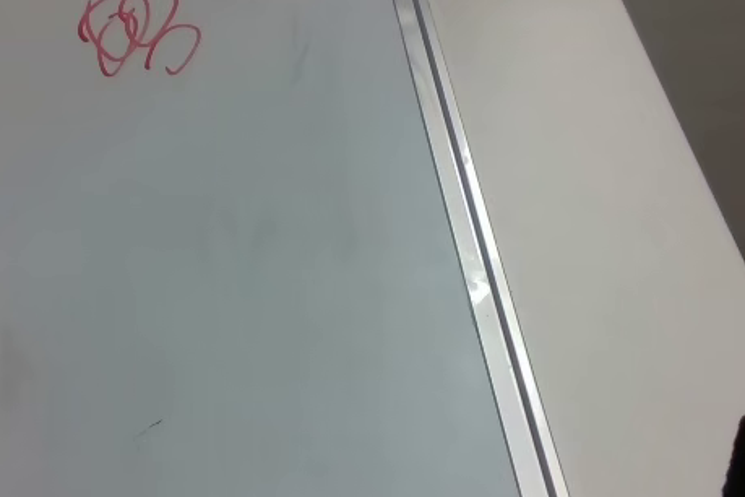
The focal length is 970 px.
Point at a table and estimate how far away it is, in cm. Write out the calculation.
Location: (580, 208)
Edge pixels: (511, 291), (728, 228)
Size in the image = √((728 - 511)² + (291 - 228)²) = 226 px
Real size ≈ 11.1 cm
Depth = focal length × real size / size in the image = 970 × 11.1 / 226 = 47.6 cm
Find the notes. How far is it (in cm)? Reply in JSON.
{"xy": [138, 28], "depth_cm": 57.4}
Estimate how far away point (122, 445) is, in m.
0.407
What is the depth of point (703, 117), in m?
1.128
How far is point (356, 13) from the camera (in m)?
0.575
